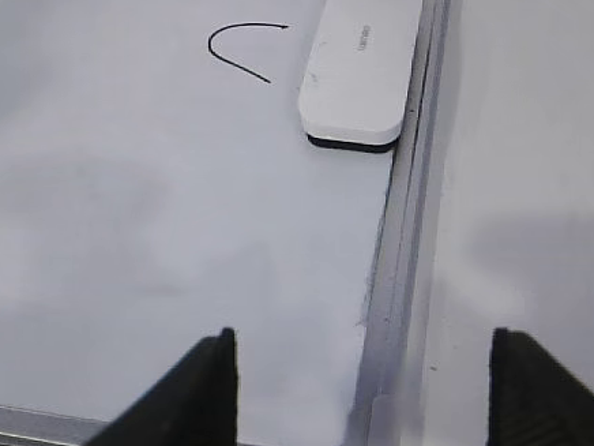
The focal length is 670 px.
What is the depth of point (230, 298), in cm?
33.7
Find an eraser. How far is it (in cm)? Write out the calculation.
Pixel: (357, 67)
Endpoints: (309, 57), (410, 75)
Apparent span = √((410 - 309)² + (75 - 57)²) = 103 px
Real span ≈ 6.1 cm
Distance = focal length × real span / apparent span = 670 × 6.1 / 103 = 39.7 cm
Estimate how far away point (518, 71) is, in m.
0.447
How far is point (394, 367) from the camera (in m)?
0.324
